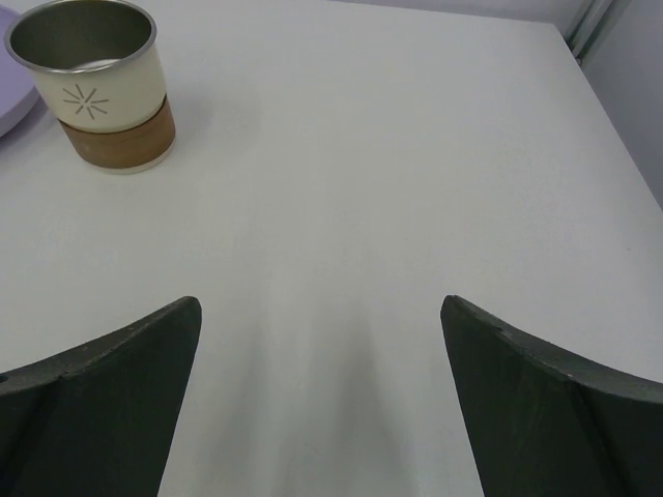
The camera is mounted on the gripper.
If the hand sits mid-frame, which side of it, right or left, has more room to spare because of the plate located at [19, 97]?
Right.
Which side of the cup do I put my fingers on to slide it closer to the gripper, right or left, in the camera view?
Left.
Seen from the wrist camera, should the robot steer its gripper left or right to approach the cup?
Left.
